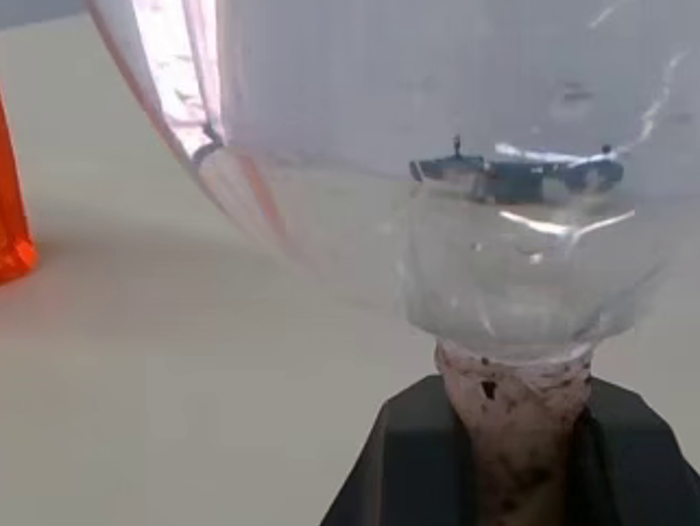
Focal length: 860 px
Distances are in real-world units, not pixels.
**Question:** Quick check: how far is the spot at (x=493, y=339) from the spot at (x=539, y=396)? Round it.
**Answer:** I get 1 cm.

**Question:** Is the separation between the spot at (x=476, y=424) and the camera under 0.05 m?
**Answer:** No.

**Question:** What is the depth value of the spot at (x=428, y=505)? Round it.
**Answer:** 7 cm.

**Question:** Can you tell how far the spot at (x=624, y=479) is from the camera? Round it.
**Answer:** Around 7 cm.

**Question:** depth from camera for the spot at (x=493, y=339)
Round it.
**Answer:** Its depth is about 7 cm.

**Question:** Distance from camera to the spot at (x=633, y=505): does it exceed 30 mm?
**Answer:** Yes.

